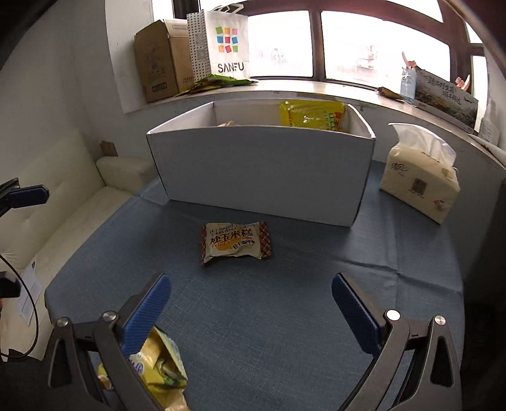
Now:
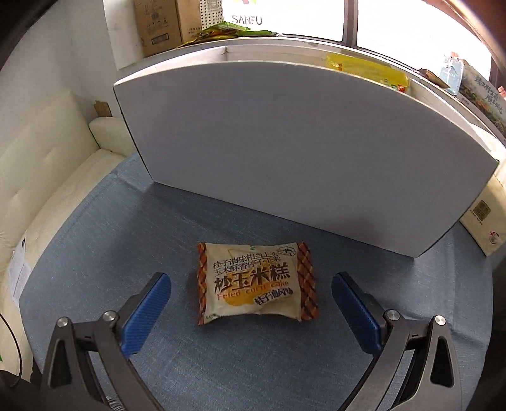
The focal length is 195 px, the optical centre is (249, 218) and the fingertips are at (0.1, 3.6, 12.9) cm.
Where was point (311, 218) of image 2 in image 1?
[273, 210]
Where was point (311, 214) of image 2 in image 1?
[273, 208]
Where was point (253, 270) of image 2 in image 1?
[232, 232]
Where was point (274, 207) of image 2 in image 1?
[249, 206]
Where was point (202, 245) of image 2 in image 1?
[204, 226]
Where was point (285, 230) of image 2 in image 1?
[255, 217]
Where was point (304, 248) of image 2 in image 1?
[264, 224]
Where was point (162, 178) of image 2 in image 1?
[176, 196]
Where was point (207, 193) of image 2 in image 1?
[206, 202]
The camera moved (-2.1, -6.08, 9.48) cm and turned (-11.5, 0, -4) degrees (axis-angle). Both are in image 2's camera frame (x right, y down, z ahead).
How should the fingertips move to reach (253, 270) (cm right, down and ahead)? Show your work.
Match in image 1: (232, 232)
Lens distortion: small
Without the rotation = (232, 232) rotated by (11.5, 0, 4) degrees = (232, 191)
Parallax in y = 191 − 270 = -79 px
Pixels from centre = 191 − 218 = -27 px
Depth = (focal length × move down − pixels from centre × move ahead) / parallax = (195 × (-6.08) − (-27) × 9.48) / (-79) = (-1185.6 − (-255.96)) / (-79) = -929.64 / (-79) = 11.8 cm
Right of the camera = (x − centre x) × depth / focal length = (253 − 249) × 11.8 / 195 = 0.2 cm
Down from the camera = (y − centre y) × depth / focal length = (270 − 218) × 11.8 / 195 = 3.1 cm
From the fingertips = (right, down, depth) − fingertips = (0.2, 3.1, 11.8) − (0.1, 3.6, 12.9) = (0.1, -0.5, -1.1) cm
Between the fingers? yes
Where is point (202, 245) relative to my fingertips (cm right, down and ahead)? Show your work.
Match in image 1: (204, 226)
Lens distortion: small
Without the rotation = (204, 226) rotated by (11.5, 0, 4) degrees = (204, 183)
Parallax in y = 183 − 245 = -62 px
Pixels from centre = 183 − 218 = -35 px
Depth = (focal length × move down − pixels from centre × move ahead) / parallax = (195 × (-6.08) − (-35) × 9.48) / (-62) = (-1185.6 − (-331.8)) / (-62) = -853.8 / (-62) = 13.8 cm
Right of the camera = (x − centre x) × depth / focal length = (202 − 249) × 13.8 / 195 = -3.3 cm
Down from the camera = (y − centre y) × depth / focal length = (245 − 218) × 13.8 / 195 = 1.9 cm
From the fingertips = (right, down, depth) − fingertips = (-3.3, 1.9, 13.8) − (0.1, 3.6, 12.9) = (-3.4, -1.7, 0.9) cm
Between the fingers? maybe
